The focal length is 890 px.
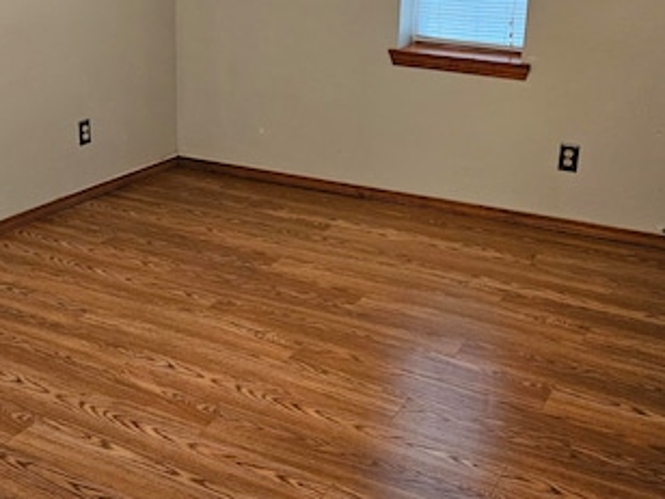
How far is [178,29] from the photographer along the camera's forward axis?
4.47 m

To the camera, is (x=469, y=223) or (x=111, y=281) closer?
(x=111, y=281)

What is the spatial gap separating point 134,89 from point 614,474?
2.89m

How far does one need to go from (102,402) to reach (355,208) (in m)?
1.96

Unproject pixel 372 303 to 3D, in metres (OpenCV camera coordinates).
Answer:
(0.14, 0.19, 3.24)

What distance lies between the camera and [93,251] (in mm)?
3576

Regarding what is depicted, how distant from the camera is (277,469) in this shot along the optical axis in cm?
230

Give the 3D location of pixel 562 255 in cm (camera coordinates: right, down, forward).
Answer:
(93, 2, 375)

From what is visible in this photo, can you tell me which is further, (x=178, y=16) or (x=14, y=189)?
(x=178, y=16)

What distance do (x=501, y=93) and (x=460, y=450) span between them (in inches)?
76.7

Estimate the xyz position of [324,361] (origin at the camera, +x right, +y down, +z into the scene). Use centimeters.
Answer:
(-3, 35, 283)

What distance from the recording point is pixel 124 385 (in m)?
2.63

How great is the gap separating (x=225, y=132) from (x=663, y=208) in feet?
6.92

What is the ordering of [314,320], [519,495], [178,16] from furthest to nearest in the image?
[178,16], [314,320], [519,495]

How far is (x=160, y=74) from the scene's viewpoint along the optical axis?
4.46 metres

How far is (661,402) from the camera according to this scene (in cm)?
270

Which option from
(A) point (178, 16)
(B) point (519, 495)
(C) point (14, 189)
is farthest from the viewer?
(A) point (178, 16)

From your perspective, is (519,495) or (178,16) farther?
(178,16)

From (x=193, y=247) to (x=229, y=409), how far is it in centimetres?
126

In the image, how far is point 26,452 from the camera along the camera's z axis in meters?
2.30

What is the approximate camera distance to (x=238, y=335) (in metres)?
2.96

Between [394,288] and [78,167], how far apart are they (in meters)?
1.65

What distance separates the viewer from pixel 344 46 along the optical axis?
414 cm
